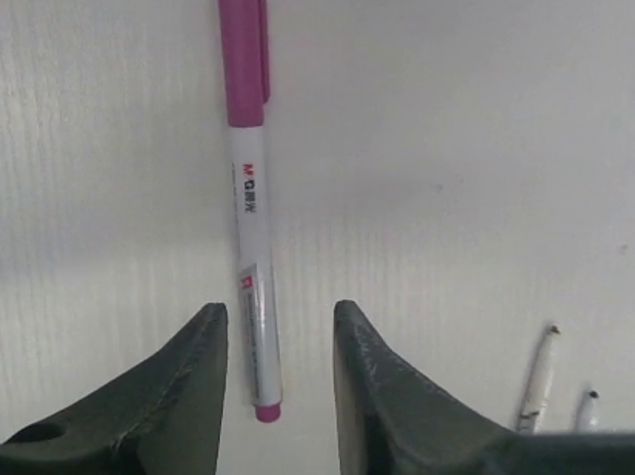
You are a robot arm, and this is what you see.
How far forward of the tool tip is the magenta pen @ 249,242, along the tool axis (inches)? Still 1.5 inches.
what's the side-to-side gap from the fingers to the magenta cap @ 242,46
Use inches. It comes to 0.5 inches to the left.
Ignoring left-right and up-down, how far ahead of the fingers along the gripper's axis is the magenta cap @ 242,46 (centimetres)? 6.6 centimetres along the approach axis.
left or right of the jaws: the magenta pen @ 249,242 Should be left.
